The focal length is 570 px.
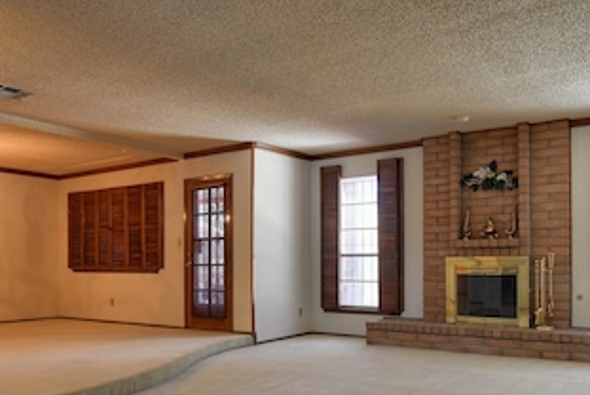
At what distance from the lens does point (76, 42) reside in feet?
13.4

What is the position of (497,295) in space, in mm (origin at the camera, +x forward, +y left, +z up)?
(6140, -2295, -1107)

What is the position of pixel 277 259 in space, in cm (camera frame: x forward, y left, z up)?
(744, 20, -83)

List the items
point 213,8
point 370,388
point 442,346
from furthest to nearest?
point 442,346
point 370,388
point 213,8

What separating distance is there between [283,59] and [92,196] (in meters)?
6.01

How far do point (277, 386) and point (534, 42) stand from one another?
10.3 feet

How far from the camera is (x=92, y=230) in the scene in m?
9.33

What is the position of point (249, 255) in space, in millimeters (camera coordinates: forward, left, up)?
(7120, 548, -749)

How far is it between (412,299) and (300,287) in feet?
5.30

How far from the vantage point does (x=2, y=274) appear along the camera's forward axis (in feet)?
29.6

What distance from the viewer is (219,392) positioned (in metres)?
4.26

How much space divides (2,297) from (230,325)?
4.08m

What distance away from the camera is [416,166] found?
7.12 m

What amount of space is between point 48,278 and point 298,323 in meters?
4.55

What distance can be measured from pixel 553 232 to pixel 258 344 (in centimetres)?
363

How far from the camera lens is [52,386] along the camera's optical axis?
402cm

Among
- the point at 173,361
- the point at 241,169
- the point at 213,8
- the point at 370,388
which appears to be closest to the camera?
the point at 213,8

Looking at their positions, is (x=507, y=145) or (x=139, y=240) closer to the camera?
(x=507, y=145)

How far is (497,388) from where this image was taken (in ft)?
13.6

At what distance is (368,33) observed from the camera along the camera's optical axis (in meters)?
3.81

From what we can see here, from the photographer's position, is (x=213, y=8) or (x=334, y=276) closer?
(x=213, y=8)

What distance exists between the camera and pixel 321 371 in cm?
500

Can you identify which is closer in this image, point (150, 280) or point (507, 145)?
point (507, 145)
